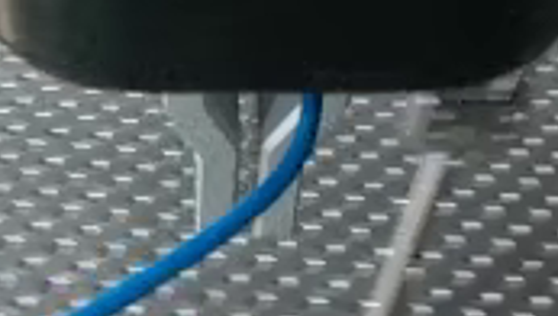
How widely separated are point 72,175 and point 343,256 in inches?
4.69

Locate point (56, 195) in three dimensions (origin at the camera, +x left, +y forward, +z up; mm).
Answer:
(92, 401, -15)

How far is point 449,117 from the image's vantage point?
0.28 metres

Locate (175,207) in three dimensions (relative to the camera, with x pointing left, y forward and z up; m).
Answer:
(0.043, 0.406, -0.021)

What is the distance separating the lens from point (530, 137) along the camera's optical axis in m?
0.48

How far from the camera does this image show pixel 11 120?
43.2 centimetres

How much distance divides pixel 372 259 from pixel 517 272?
0.193 feet

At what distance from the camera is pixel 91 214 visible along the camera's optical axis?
395 mm

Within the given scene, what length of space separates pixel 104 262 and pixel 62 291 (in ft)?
0.07

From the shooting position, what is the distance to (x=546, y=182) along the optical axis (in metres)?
0.45

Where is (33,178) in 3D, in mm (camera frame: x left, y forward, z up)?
(104, 407, -9)

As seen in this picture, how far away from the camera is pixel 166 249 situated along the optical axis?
38.7 centimetres

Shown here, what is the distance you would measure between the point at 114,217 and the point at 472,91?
6.92 inches

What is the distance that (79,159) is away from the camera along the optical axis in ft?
1.38

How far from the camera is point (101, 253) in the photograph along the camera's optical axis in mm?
385

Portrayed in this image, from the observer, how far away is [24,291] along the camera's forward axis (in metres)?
0.36

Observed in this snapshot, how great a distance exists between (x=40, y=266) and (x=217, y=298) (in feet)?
0.23

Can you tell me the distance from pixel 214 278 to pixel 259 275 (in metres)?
0.02
